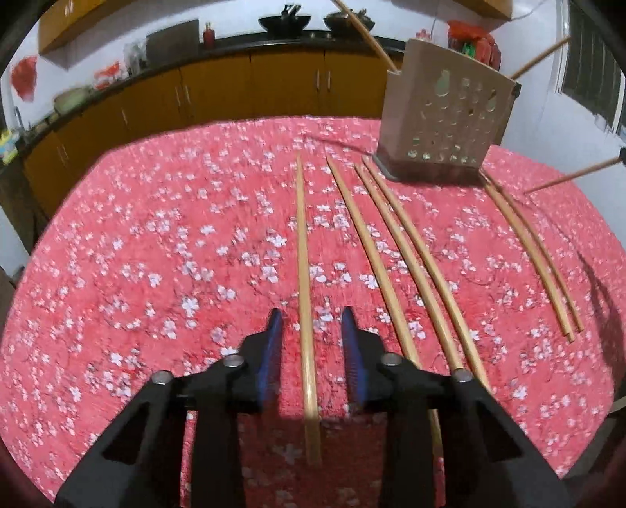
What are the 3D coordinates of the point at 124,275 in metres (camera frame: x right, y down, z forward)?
(-0.143, 0.017, 0.143)

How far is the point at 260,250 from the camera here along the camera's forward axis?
16.3cm

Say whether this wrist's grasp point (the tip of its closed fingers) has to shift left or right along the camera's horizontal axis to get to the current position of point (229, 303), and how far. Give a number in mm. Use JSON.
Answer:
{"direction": "left", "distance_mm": 49}

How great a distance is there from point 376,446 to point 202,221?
193 mm

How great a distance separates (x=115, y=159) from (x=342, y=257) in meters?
0.397

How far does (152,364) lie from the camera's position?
106 mm

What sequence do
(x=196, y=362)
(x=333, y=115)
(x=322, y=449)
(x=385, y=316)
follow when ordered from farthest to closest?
(x=333, y=115), (x=385, y=316), (x=196, y=362), (x=322, y=449)

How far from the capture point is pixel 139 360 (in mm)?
106

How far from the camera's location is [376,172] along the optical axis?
235 millimetres

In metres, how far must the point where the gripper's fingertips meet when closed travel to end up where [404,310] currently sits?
0.057

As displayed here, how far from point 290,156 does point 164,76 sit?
1.270 metres

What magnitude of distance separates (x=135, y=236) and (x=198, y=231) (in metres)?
0.066

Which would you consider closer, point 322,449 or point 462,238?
point 322,449

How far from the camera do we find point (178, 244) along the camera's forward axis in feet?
0.538

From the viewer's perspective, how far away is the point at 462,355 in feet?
0.381

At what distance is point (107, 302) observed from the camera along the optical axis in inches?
5.00

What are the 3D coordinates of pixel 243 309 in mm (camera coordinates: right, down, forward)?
(-40, 32, 134)

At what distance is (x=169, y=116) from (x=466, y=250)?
1.487 metres

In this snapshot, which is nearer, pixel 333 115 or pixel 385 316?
pixel 385 316

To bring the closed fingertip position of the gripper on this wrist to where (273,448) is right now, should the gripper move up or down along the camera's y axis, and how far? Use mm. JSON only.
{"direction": "down", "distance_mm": 57}

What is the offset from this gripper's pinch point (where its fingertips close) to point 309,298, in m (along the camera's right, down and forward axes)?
(-0.002, -0.009, 0.010)

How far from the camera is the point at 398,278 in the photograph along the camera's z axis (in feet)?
0.501

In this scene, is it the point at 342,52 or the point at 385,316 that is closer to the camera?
the point at 385,316

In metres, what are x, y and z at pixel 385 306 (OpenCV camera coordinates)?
(0.044, 0.032, 0.139)

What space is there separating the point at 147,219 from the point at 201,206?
2.20 inches

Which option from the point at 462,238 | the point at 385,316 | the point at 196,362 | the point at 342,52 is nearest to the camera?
the point at 196,362

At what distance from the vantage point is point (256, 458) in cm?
8.1
